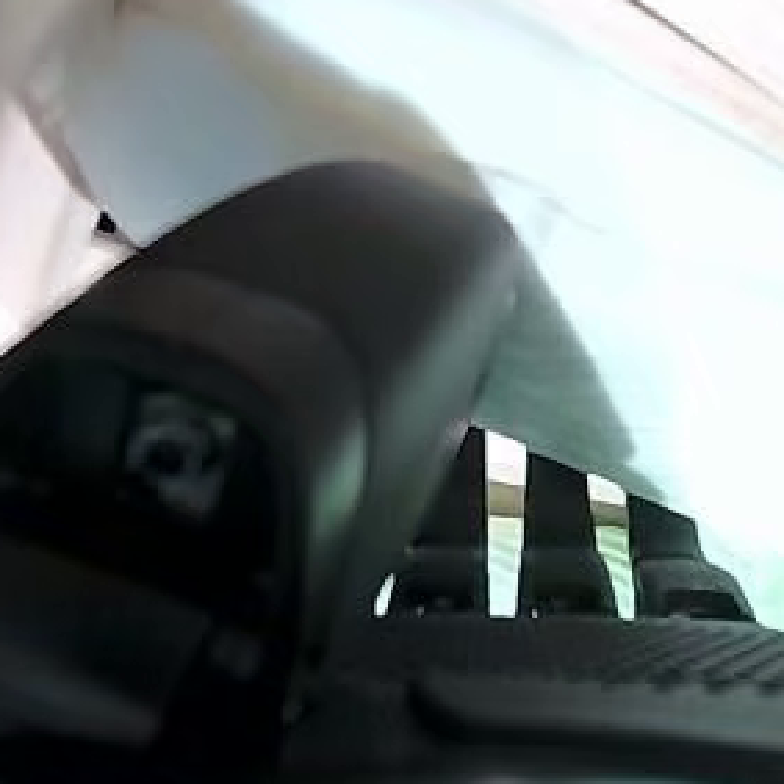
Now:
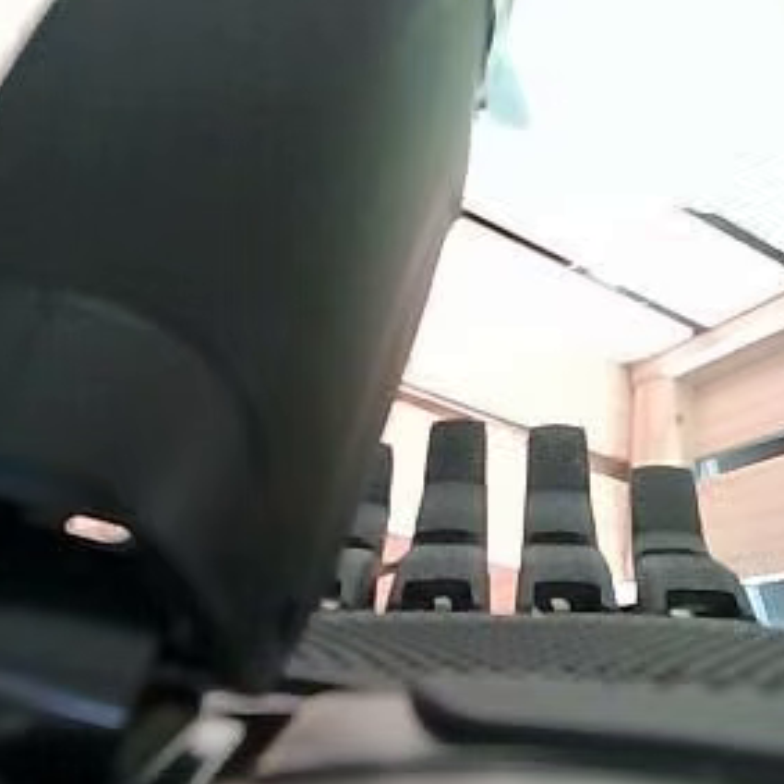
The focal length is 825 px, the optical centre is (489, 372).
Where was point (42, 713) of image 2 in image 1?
on the gripper
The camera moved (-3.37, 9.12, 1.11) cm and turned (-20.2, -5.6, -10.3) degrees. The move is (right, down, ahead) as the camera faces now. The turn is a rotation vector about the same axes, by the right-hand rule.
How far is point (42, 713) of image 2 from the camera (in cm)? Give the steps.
Same point in image 1: it moves with the camera, so can't triangulate
Depth ≈ 4.9 cm
